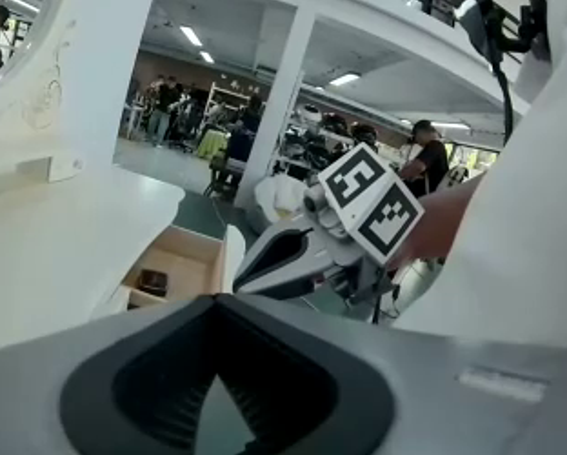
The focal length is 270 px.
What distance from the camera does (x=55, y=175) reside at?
51.4cm

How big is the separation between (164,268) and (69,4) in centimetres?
75.8

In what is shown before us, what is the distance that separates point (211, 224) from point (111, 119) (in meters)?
1.767

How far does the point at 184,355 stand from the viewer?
9.0cm

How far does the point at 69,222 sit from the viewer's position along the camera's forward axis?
0.432m

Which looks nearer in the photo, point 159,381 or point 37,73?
point 159,381

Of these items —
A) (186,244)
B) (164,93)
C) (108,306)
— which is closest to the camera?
(108,306)

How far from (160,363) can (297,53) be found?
129.38 inches

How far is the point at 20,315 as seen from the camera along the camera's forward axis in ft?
0.767

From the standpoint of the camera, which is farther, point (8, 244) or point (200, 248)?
point (200, 248)

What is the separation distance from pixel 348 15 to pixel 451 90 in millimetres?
2228

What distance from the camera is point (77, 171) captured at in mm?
594

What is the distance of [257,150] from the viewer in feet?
10.384

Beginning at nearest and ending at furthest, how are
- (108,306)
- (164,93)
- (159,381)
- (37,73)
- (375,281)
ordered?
(159,381) → (375,281) → (108,306) → (37,73) → (164,93)

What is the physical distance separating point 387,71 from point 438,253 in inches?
180.52

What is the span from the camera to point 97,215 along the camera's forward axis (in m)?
0.504

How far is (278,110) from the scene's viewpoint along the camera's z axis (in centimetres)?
297.6

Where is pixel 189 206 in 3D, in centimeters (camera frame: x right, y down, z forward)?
(-102.1, -21.1, 290.9)

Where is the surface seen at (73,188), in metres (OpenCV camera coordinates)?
(-0.513, -0.078, 0.544)

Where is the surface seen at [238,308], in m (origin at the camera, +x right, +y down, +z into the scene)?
(-0.016, 0.030, 0.103)

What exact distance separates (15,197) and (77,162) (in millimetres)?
227

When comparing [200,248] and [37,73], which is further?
[200,248]

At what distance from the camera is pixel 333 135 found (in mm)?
3300
